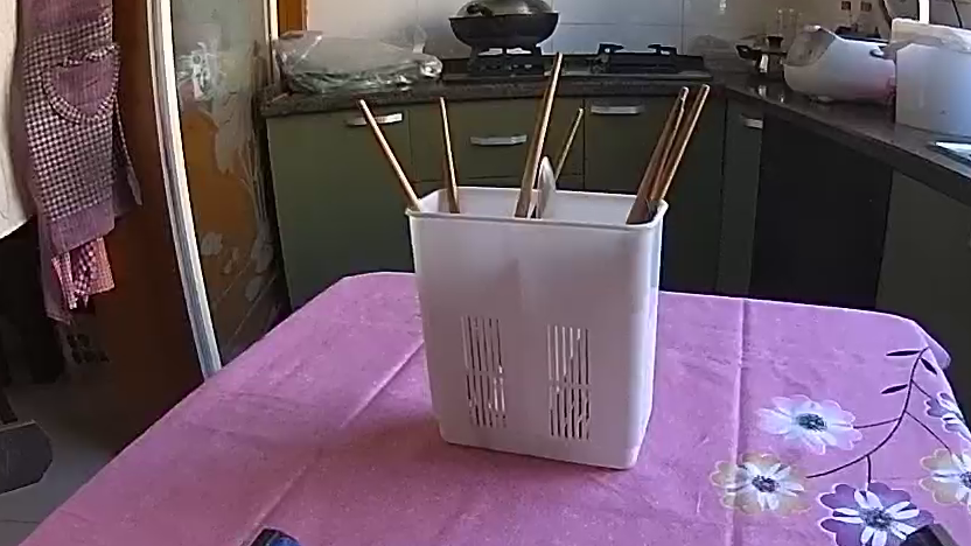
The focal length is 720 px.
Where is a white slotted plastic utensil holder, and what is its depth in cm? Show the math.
Position in the image: (537, 333)
Opposite edges: (422, 318), (654, 333)
Size in the image = √((654 − 422)² + (333 − 318)²) = 232 px
Real size ≈ 13.9 cm
Depth = focal length × real size / size in the image = 720 × 13.9 / 232 = 43.1 cm
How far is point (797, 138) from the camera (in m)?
1.48
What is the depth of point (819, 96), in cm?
156.1
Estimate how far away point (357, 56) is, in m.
1.82
